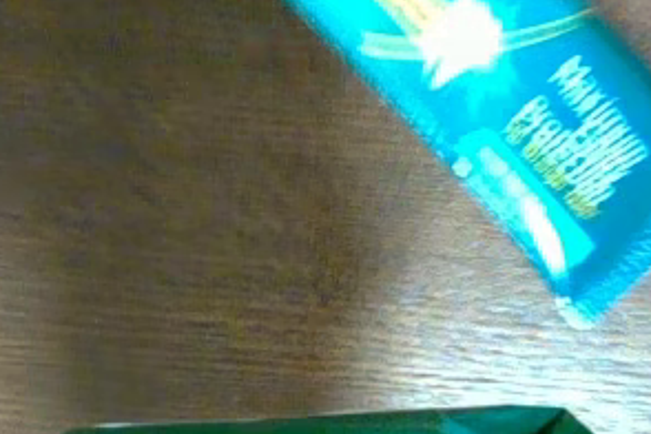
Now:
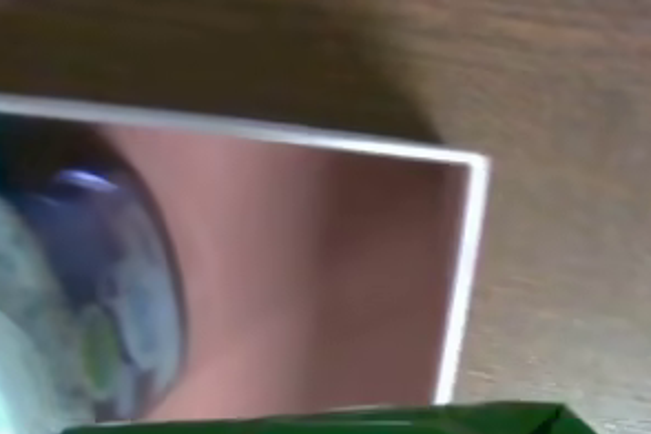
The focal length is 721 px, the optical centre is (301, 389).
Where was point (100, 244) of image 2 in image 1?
out of view
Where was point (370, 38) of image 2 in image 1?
out of view
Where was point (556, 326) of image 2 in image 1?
out of view
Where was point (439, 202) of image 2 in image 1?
out of view
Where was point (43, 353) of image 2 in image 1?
out of view
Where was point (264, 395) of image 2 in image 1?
out of view
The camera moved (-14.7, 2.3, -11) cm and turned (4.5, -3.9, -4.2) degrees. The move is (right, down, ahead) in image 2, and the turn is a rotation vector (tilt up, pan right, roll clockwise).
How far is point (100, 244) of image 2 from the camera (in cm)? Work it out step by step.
In image 1: out of view, so can't triangulate
Depth: about 18.5 cm
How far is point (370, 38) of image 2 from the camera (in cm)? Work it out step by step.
In image 1: out of view, so can't triangulate
Depth: about 22.2 cm
